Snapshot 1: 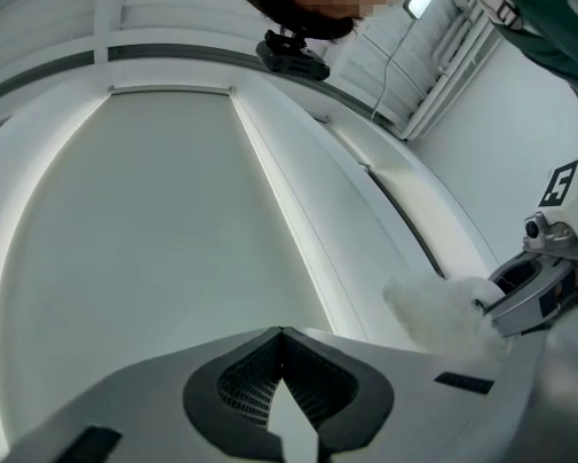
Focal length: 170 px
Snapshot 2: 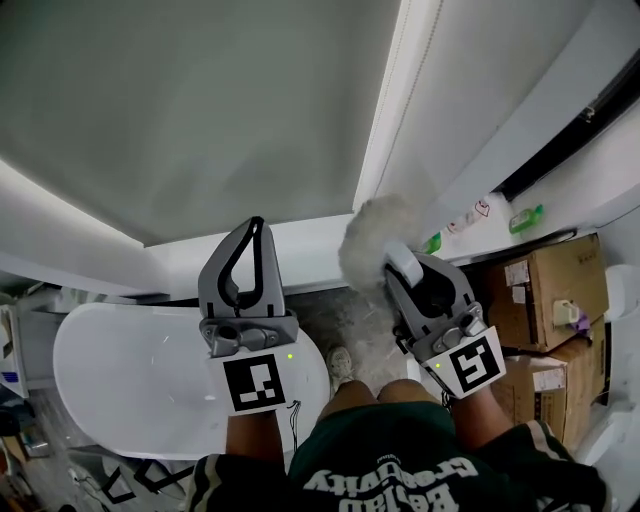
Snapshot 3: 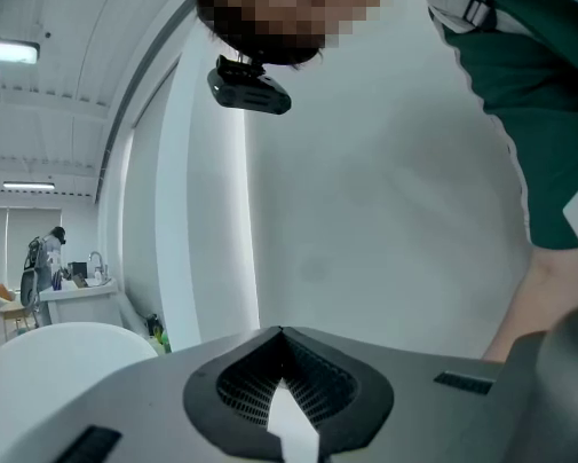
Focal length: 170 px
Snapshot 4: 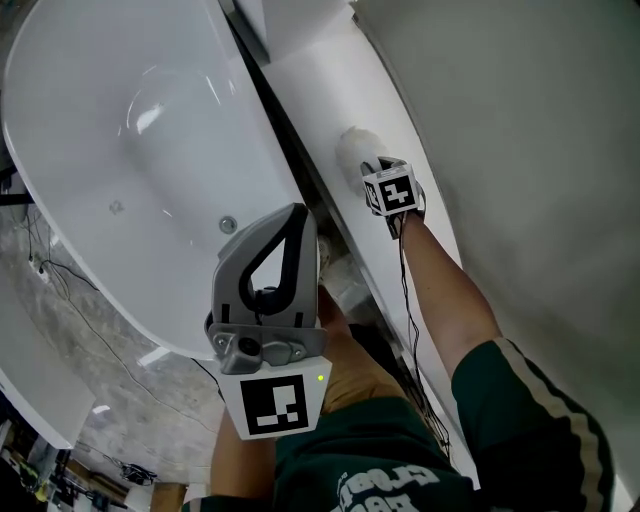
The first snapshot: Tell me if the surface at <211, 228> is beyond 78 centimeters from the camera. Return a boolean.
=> False
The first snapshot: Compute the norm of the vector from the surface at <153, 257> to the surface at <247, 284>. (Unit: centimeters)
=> 17.5 centimeters.
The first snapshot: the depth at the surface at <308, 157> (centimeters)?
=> 42.0 centimeters.
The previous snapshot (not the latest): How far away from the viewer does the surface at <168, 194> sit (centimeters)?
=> 36.9 centimeters.
